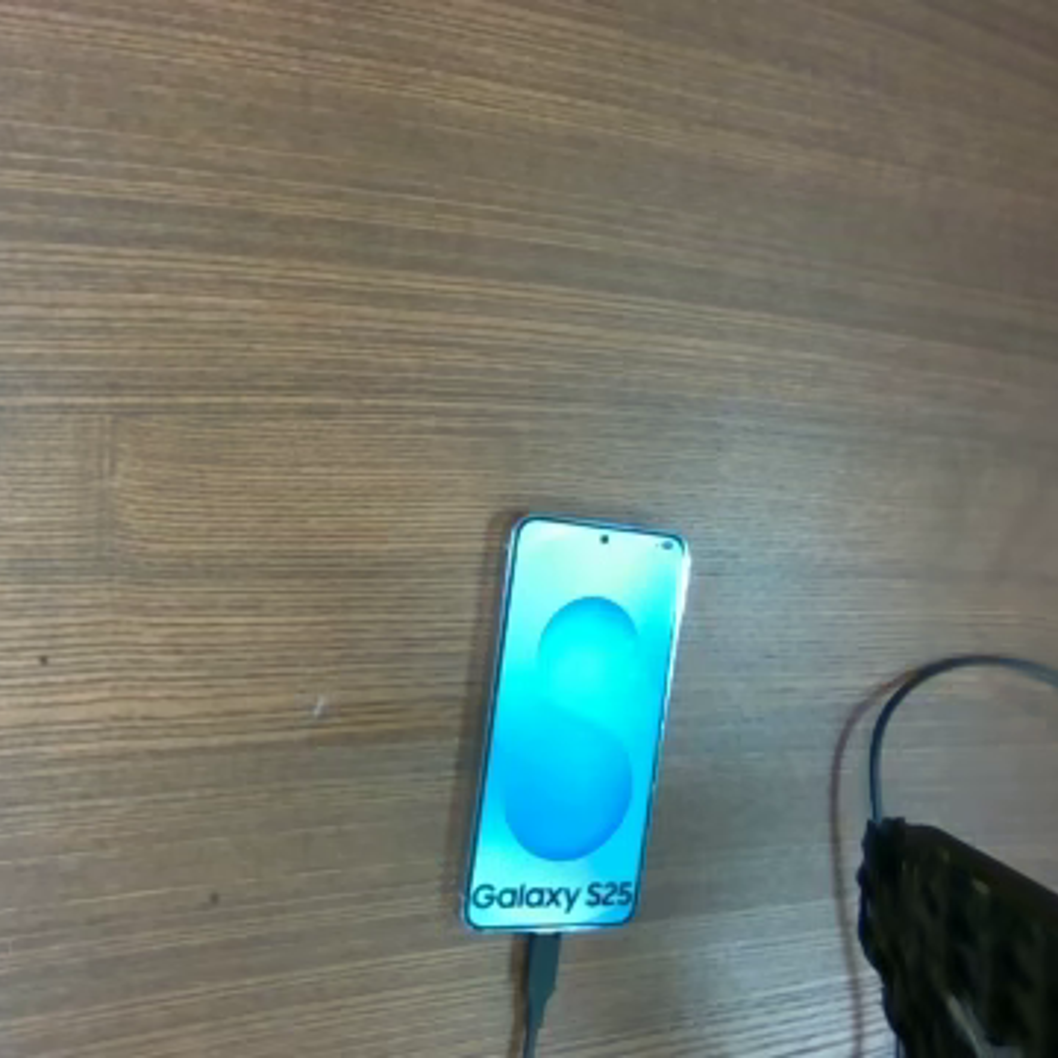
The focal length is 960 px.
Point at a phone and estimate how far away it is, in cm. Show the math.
Position in the image: (595, 574)
Opposite edges: (549, 929), (603, 524)
Span in the image = √((603 - 549)² + (929 - 524)²) = 409 px
Actual span ≈ 14.5 cm
Distance = focal length × actual span / span in the image = 960 × 14.5 / 409 = 34.0 cm
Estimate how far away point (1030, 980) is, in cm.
7.4
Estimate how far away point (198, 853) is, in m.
0.302
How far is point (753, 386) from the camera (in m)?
0.364
